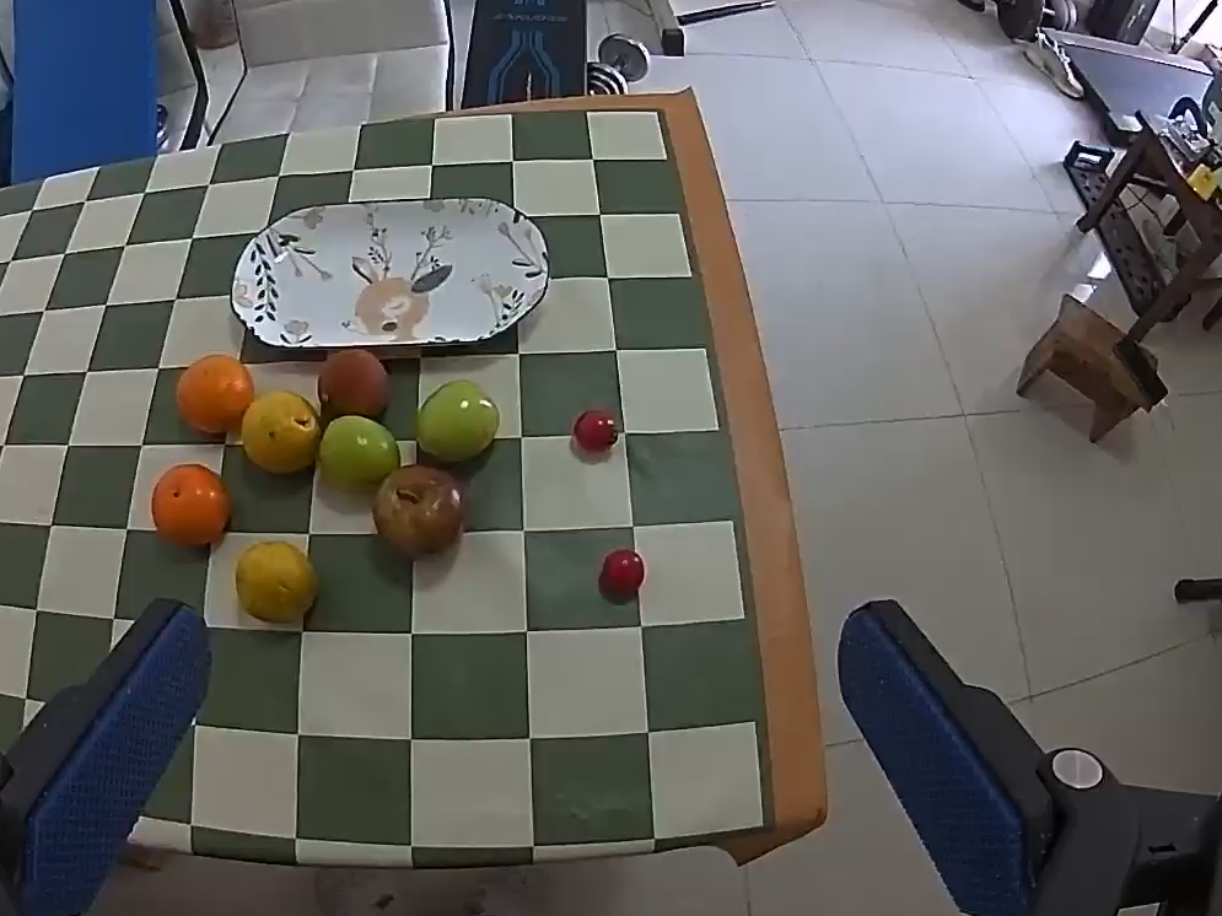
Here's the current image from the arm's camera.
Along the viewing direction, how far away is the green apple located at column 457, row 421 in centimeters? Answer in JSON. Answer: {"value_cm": 53.7}
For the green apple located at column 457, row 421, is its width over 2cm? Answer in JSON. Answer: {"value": true}
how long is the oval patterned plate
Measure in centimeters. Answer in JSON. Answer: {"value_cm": 27.4}
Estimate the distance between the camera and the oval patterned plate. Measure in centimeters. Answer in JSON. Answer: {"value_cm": 64.4}
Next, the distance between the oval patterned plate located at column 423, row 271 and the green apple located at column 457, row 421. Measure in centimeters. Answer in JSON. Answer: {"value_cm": 16.8}
